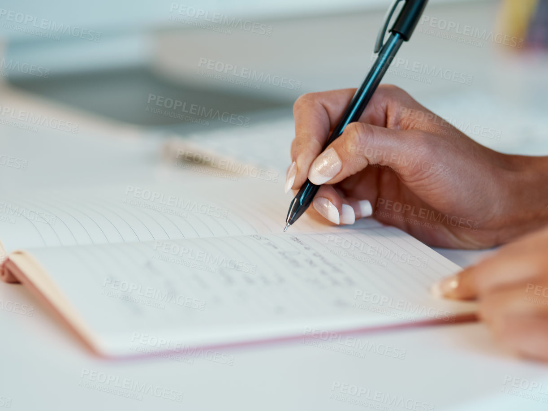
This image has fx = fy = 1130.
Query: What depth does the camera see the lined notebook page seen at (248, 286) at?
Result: approximately 49.1 cm
